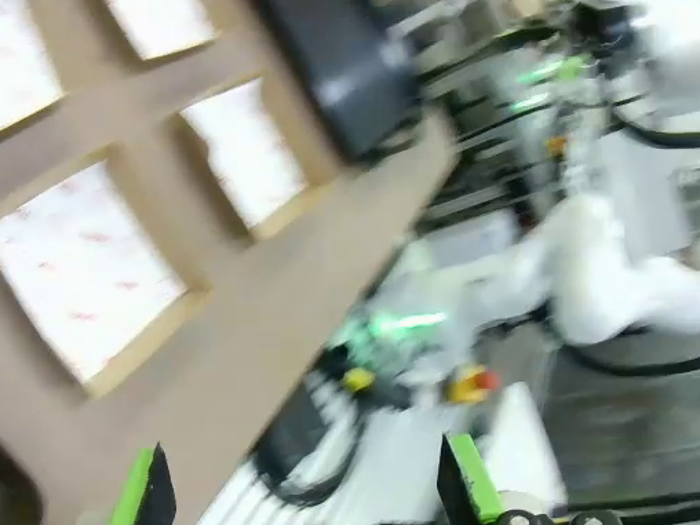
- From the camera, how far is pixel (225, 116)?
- 47.7 centimeters
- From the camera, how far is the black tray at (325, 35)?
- 64.2 centimeters
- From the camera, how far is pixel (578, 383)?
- 349.2 centimeters
